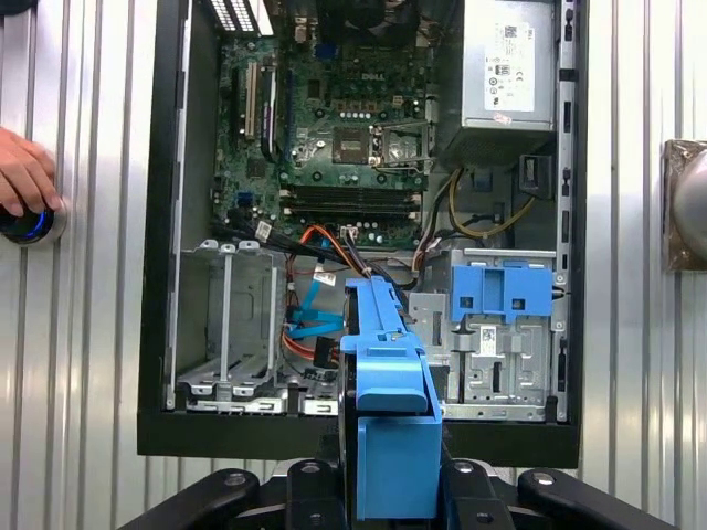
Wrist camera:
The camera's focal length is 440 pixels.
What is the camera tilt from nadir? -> about 2 deg
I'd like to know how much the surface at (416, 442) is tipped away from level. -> about 7 deg
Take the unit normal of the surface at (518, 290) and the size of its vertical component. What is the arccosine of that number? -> about 1 deg
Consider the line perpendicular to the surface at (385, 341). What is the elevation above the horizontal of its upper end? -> about 8 deg
